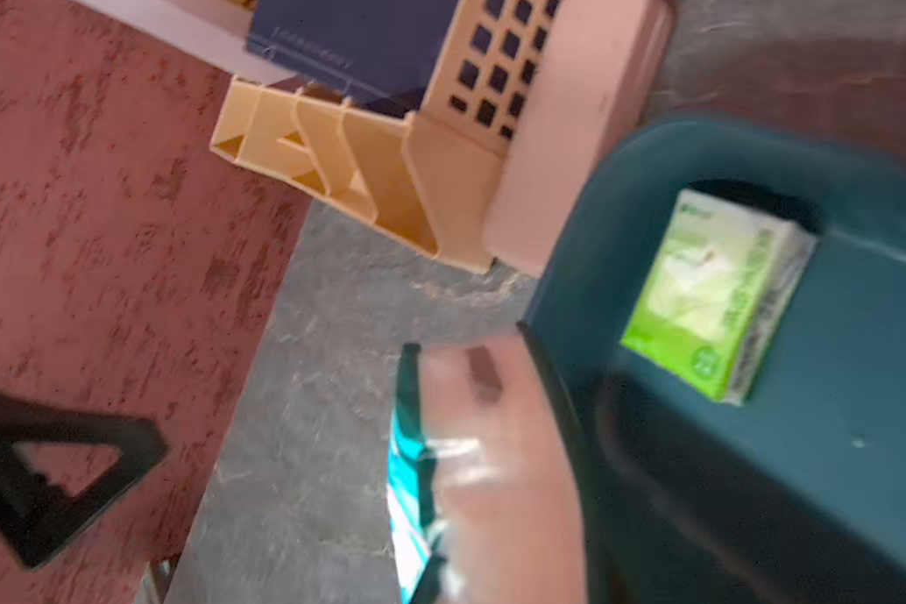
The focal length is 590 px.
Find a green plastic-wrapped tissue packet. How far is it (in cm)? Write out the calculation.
Position in the image: (730, 260)
Edges: (676, 374), (751, 209)
Size in pixels = √((751 - 676)² + (374 - 209)²) = 181 px
Real size ≈ 7.0 cm
Depth = focal length · real size / size in pixels = 590 · 7.0 / 181 = 22.8 cm
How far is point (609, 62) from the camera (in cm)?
32.1
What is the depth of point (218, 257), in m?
0.616
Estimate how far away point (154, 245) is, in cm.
57.3
